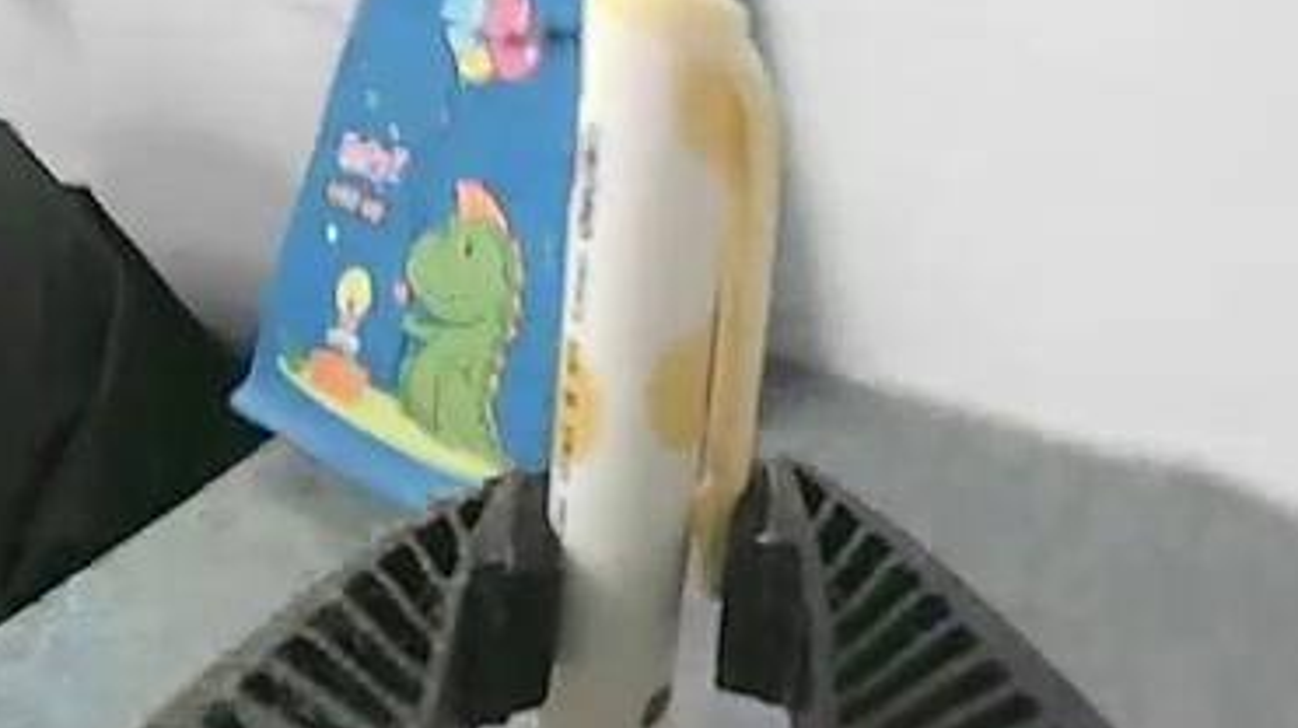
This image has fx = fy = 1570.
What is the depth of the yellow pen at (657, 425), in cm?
12.2
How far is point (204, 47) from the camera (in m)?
0.86
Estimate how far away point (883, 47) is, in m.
0.60
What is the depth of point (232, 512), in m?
0.66
